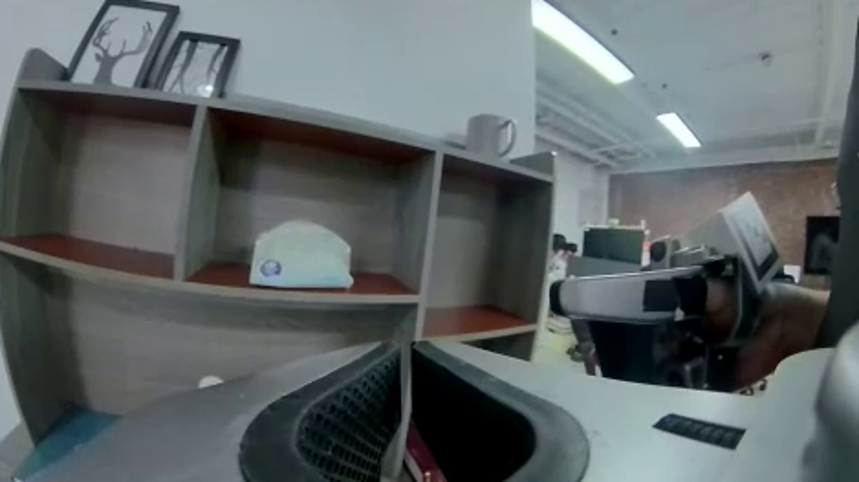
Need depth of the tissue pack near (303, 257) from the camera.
about 333 millimeters

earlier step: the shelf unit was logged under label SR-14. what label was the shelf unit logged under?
it was logged under SR-14.

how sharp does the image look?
a bit soft and blurry

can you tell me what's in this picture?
a wrist or gripper camera view of a grey wooden shelf unit with framed pictures and a mug on top and a pale package inside, with dark gripper jaws in front and an office behind.

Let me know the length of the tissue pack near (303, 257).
about 124 millimeters

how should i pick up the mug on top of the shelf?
grip it by the handle or around the body and lift it straight up so it doesn't tip.

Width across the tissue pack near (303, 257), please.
about 86 millimeters

